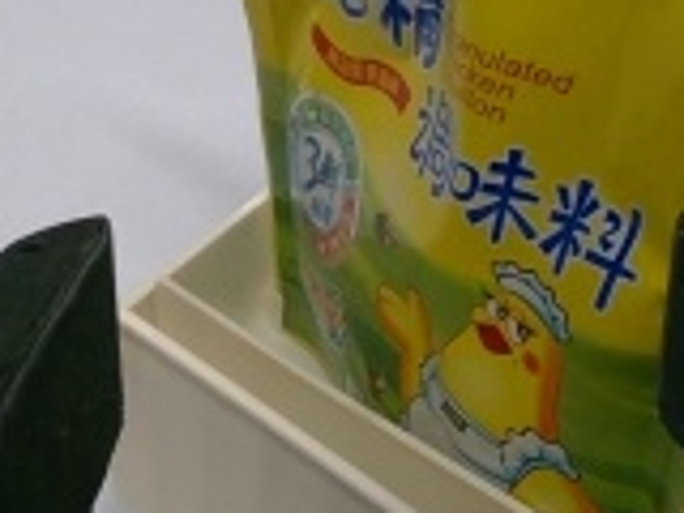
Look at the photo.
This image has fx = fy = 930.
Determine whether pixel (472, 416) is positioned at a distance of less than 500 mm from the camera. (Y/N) Y
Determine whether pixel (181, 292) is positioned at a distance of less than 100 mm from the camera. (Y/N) N
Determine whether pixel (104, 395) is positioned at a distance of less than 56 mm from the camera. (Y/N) N
